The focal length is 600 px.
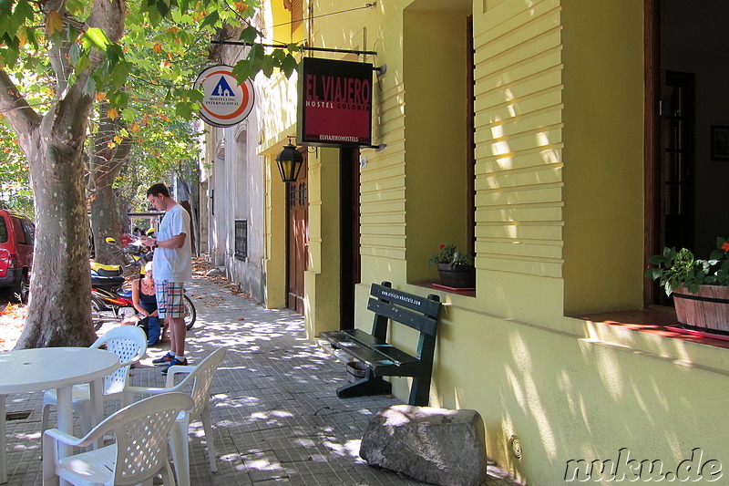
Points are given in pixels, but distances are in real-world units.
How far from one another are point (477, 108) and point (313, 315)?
4534 millimetres

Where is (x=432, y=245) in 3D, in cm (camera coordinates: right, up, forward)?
(62, -2, 545)

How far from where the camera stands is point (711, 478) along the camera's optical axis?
2.53 meters

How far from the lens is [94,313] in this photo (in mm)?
10398

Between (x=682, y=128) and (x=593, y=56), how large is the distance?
5.22 ft

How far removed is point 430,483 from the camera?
12.0 feet

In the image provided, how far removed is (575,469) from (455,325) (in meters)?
1.44

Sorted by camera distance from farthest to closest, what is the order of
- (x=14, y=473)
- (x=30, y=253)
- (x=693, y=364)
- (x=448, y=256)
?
(x=30, y=253) > (x=448, y=256) > (x=14, y=473) > (x=693, y=364)

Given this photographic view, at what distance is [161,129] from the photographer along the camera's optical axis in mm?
14523

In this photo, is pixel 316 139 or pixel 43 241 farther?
pixel 43 241

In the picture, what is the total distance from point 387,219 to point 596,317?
2666 mm

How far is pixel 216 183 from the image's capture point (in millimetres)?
21297

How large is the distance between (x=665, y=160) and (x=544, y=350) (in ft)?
5.03

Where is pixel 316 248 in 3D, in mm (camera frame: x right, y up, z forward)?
(-653, -75, 8203)

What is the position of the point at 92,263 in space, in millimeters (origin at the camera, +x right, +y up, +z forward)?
(-4564, -352, 10086)

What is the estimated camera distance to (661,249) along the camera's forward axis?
364 cm

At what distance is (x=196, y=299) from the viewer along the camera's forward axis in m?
13.0

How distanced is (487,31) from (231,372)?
4.32 meters

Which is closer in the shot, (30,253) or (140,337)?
(140,337)

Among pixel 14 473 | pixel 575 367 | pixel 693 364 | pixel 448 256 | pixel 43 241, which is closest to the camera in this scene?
pixel 693 364

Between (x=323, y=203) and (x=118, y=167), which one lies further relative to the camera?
(x=118, y=167)

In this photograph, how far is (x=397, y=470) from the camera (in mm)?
3799

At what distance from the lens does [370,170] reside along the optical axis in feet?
20.2
